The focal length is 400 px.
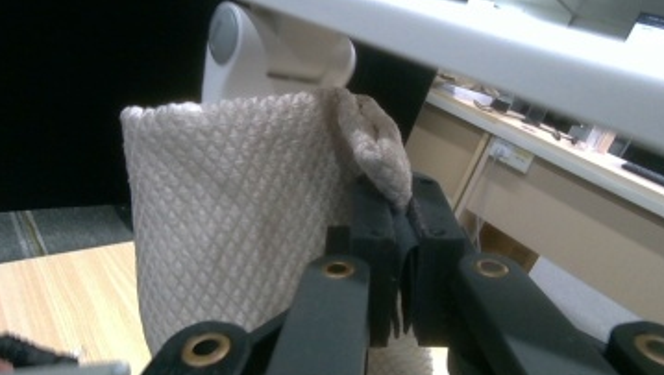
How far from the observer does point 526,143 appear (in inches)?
61.52

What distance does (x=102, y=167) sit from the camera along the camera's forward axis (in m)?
1.121

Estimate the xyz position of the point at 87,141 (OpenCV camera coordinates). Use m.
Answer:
(-0.630, -0.120, 1.069)

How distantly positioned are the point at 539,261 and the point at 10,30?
2.516 meters

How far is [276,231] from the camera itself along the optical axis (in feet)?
0.313

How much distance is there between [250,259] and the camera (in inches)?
3.68

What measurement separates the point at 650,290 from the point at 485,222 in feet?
2.327

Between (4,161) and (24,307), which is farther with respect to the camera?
(4,161)

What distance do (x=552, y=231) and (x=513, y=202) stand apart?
19.0 cm

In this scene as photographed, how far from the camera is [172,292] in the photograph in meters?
0.090

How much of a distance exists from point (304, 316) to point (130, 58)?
1.138 m

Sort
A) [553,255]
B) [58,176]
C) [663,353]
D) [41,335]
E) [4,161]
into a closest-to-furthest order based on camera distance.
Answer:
1. [663,353]
2. [41,335]
3. [4,161]
4. [58,176]
5. [553,255]

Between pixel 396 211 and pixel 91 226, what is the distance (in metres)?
1.515

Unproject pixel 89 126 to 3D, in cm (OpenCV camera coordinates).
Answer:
(-61.6, -15.6, 105.1)

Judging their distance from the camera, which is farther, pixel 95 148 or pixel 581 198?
pixel 581 198

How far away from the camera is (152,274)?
0.092 m

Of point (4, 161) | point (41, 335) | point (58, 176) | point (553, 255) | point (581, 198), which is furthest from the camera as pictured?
point (553, 255)

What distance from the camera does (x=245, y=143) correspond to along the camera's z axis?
91 millimetres

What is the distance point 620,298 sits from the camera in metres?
1.409

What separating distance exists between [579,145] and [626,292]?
0.618m

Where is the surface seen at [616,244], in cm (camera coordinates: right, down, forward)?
(103.0, 20.8, 139.4)

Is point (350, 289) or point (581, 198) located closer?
point (350, 289)

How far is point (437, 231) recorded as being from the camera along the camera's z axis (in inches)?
3.01
